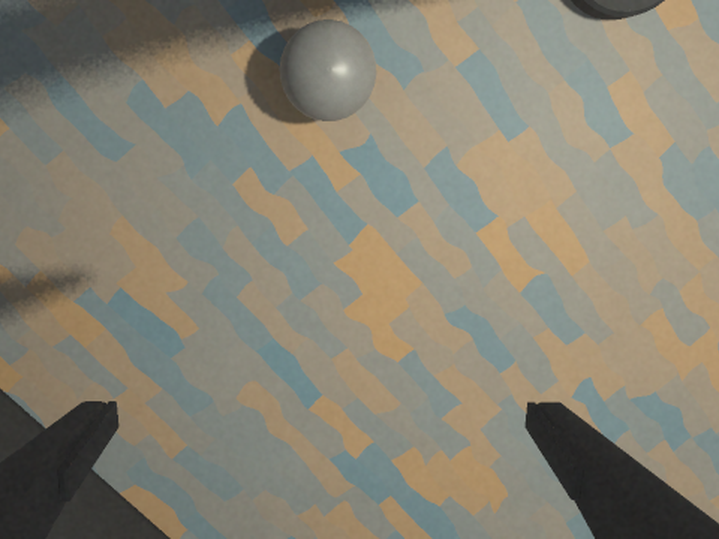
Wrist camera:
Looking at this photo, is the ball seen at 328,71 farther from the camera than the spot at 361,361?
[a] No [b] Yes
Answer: [a]
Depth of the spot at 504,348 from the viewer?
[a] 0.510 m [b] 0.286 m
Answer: [a]
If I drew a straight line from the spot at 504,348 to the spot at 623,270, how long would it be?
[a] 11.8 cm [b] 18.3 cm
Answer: [a]
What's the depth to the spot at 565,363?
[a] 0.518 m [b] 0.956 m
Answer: [a]
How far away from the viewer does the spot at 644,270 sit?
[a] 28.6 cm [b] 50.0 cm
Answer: [b]
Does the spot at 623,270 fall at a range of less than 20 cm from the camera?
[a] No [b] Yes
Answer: [a]
